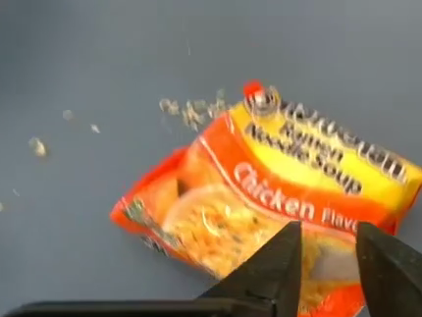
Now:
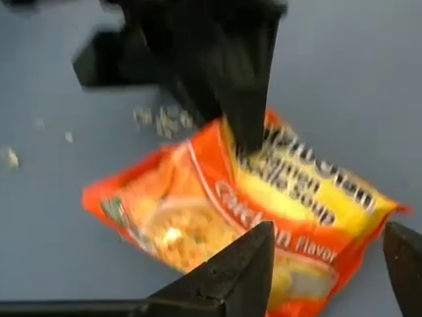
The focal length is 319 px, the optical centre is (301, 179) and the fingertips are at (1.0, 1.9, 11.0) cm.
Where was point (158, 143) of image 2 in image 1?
[182, 138]
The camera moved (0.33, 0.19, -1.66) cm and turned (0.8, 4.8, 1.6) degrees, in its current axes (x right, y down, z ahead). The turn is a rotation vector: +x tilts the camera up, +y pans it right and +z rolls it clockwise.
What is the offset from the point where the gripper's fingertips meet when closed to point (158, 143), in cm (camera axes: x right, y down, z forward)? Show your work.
In image 1: (182, 138)
Lens distortion: small
Corrected for the turn = (182, 138) rotated by (-0.8, -4.8, -1.6) degrees = (150, 145)
Parallax in x = 150 - 158 = -8 px, too small to triangulate
Depth ≈ 22.6 cm
Right of the camera = (x - centre x) · depth / focal length = (158 - 301) · 22.6 / 319 = -10.1 cm
Down from the camera = (y - centre y) · depth / focal length = (143 - 179) · 22.6 / 319 = -2.6 cm
Offset = (right, down, depth) - fingertips = (-10.1, -2.6, 22.6) - (1.0, 1.9, 11.0) = (-11.1, -4.5, 11.6) cm
Would closing now pinch that exact spot? no
